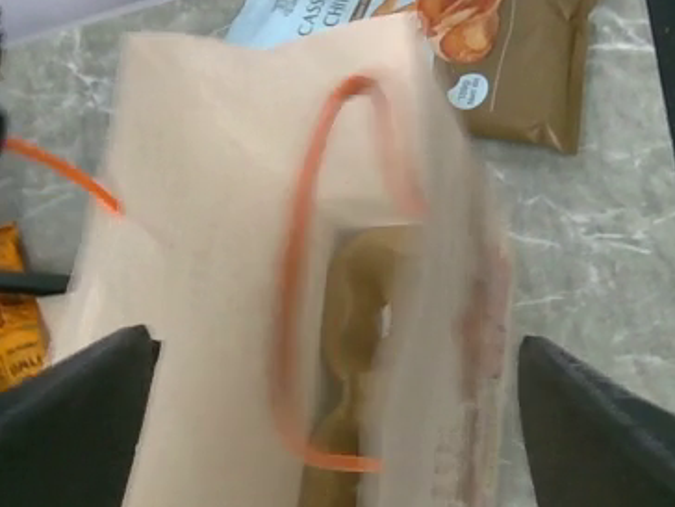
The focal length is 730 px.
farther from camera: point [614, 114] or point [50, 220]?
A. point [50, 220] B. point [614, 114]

A. point [50, 220]

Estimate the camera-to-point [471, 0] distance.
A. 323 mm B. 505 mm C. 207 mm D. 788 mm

B. 505 mm

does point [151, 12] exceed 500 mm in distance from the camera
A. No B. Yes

B. Yes

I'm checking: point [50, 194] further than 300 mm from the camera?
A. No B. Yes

B. Yes

